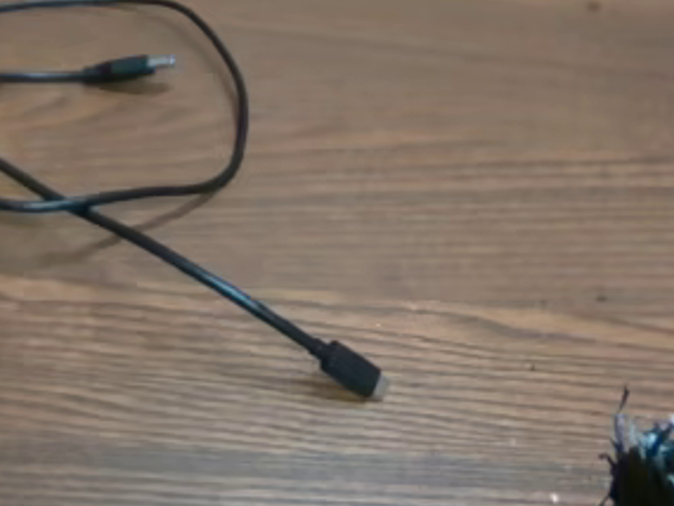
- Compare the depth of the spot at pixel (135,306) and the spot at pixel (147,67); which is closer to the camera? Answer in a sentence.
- Between the spot at pixel (135,306) and the spot at pixel (147,67), the one that comes first in depth is the spot at pixel (135,306).
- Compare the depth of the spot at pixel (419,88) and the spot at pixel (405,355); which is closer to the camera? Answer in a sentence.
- Between the spot at pixel (419,88) and the spot at pixel (405,355), the one that comes first in depth is the spot at pixel (405,355).
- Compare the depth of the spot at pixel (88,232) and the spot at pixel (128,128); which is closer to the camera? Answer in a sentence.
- Between the spot at pixel (88,232) and the spot at pixel (128,128), the one that comes first in depth is the spot at pixel (88,232).
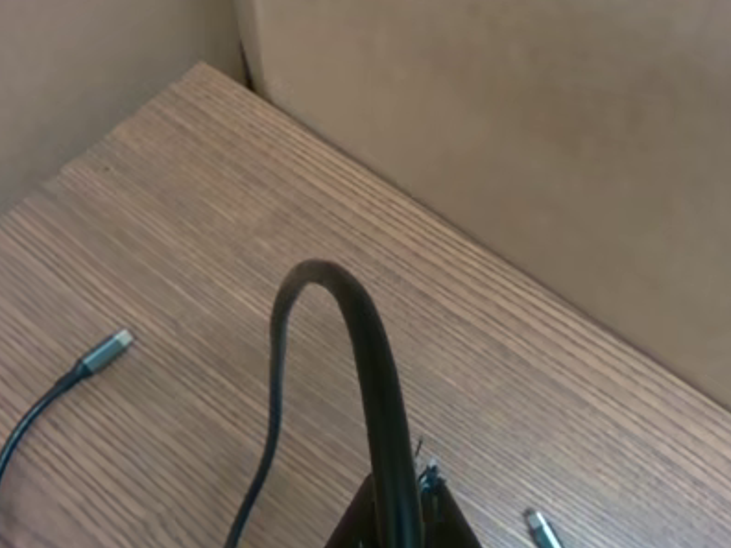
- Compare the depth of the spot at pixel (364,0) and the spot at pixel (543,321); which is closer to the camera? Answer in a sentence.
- Between the spot at pixel (364,0) and the spot at pixel (543,321), the one that comes first in depth is the spot at pixel (364,0).
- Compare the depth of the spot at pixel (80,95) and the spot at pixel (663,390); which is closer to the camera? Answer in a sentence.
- Between the spot at pixel (80,95) and the spot at pixel (663,390), the one that comes first in depth is the spot at pixel (663,390).
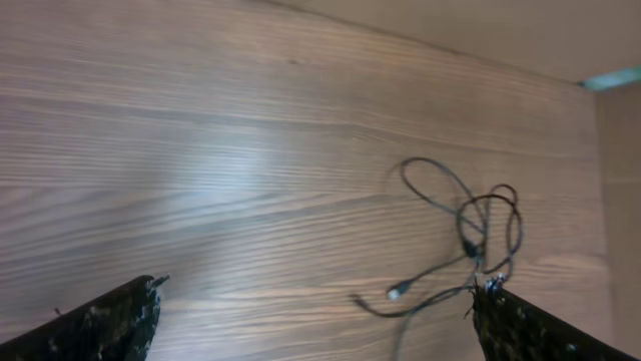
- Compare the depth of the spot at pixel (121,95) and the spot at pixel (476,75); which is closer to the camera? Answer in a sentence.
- Between the spot at pixel (121,95) and the spot at pixel (476,75), the one that comes first in depth is the spot at pixel (121,95).
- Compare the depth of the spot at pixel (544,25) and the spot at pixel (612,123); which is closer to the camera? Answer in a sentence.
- Between the spot at pixel (544,25) and the spot at pixel (612,123), the one that comes first in depth is the spot at pixel (544,25).
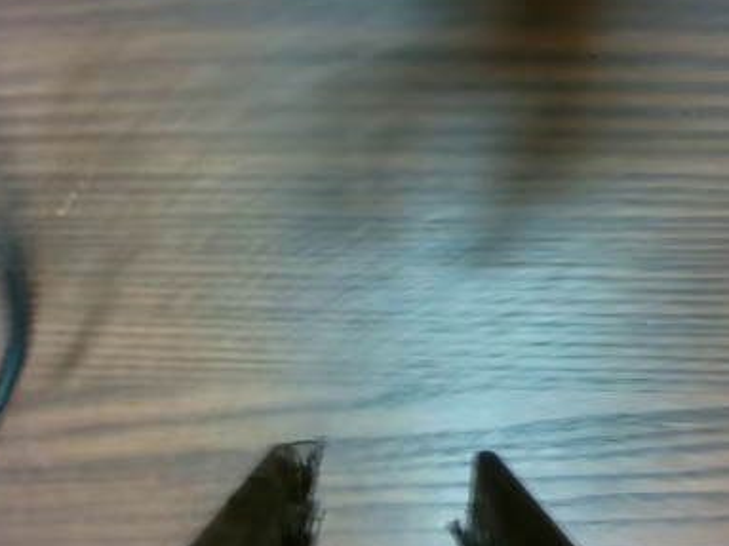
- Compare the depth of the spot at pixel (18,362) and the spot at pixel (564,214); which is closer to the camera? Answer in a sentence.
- Between the spot at pixel (18,362) and the spot at pixel (564,214), the one that comes first in depth is the spot at pixel (564,214).
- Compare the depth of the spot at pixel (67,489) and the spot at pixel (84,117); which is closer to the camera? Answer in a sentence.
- Between the spot at pixel (67,489) and the spot at pixel (84,117), the one that comes first in depth is the spot at pixel (84,117).
